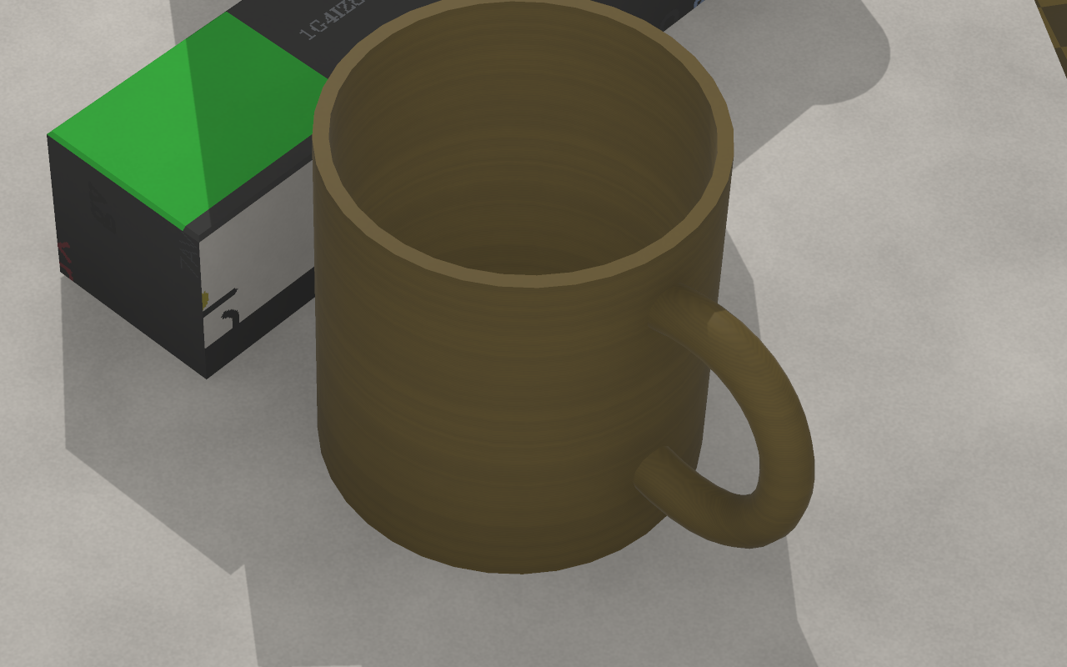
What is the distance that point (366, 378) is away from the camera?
0.629 m

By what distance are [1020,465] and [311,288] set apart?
0.483ft

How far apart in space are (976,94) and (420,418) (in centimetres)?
18.2

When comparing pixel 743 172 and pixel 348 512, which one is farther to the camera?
pixel 743 172

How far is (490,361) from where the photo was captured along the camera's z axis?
60.9 centimetres

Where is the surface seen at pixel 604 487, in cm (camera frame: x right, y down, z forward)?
(1.3, 2.9, 64.1)

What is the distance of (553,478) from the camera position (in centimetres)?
63.4

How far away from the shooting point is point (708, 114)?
62.9 centimetres

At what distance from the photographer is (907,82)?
0.749 m

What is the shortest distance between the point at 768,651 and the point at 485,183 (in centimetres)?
11.0

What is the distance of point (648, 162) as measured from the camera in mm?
660

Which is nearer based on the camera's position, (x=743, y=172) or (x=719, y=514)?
(x=719, y=514)

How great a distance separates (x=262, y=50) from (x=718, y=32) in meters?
0.118

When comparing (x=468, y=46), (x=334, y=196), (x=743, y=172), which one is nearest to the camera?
(x=334, y=196)

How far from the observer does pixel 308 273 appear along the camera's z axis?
27.24 inches

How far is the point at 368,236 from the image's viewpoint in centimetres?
60.1

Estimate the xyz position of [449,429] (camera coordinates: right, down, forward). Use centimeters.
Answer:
(-1.5, 1.8, 62.5)
